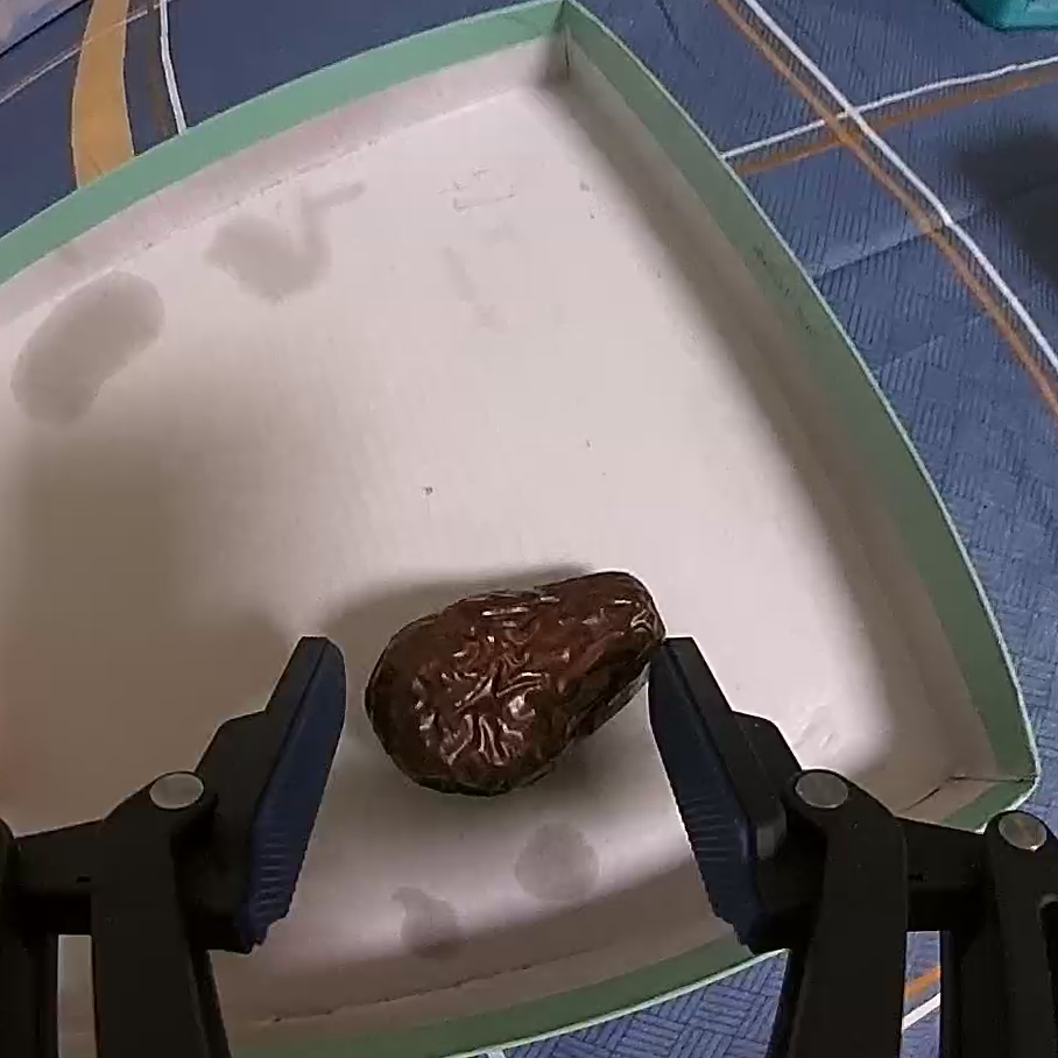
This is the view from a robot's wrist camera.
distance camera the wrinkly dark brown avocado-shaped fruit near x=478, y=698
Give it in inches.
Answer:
4.4 in
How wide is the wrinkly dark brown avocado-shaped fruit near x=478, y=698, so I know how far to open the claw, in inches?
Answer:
1.3 in
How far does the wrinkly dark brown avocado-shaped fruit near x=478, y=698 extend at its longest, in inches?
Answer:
2.1 in
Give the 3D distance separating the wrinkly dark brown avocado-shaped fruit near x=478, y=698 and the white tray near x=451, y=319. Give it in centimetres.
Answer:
9.7 cm
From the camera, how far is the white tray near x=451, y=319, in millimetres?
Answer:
174 mm
